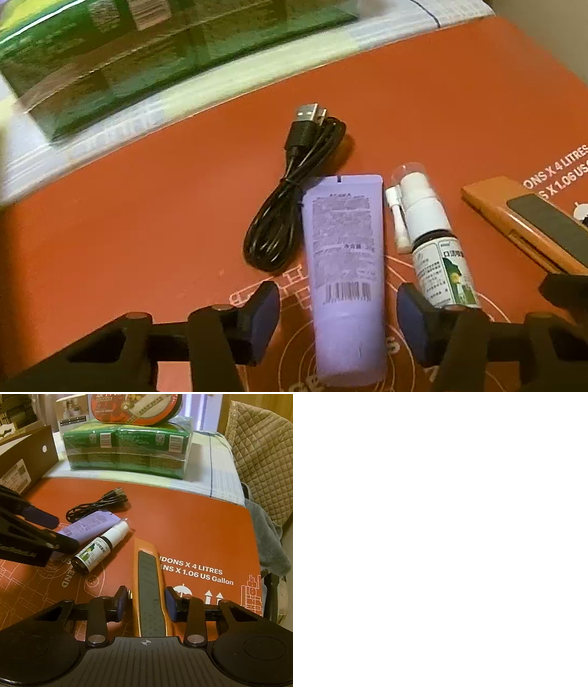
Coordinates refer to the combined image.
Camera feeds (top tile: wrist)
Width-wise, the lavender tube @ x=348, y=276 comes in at 3.3 cm.
